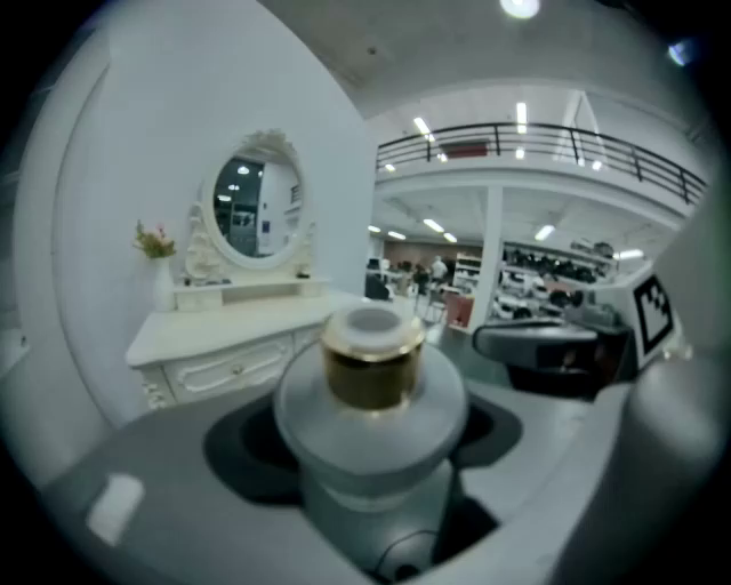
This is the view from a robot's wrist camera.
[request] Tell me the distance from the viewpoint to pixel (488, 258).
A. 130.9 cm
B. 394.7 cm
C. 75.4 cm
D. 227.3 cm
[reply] D. 227.3 cm
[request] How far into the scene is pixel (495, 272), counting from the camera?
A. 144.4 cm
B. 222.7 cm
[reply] B. 222.7 cm
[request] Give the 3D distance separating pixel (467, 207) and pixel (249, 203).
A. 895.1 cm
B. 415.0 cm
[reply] B. 415.0 cm
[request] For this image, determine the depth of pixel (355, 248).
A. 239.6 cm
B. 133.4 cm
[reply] B. 133.4 cm
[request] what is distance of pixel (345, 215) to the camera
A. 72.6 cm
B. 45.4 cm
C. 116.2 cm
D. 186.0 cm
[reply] C. 116.2 cm
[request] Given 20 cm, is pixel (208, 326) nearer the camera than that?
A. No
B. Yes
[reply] A. No
